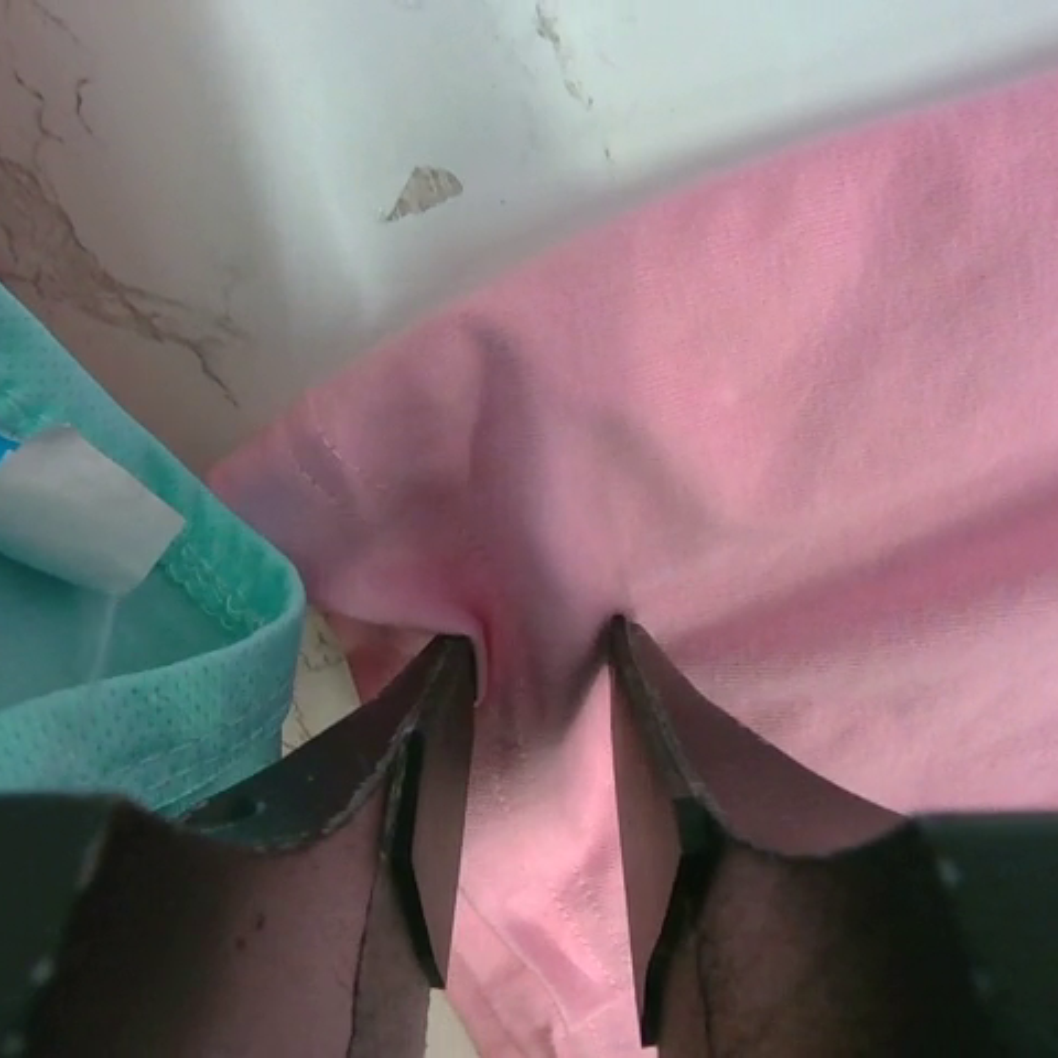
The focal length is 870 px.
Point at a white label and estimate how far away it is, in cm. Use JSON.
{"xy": [49, 508], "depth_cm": 9.5}
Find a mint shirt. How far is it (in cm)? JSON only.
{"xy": [29, 662], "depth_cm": 9.2}
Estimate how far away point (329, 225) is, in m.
0.127
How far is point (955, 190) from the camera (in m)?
0.114
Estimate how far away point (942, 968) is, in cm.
3.1
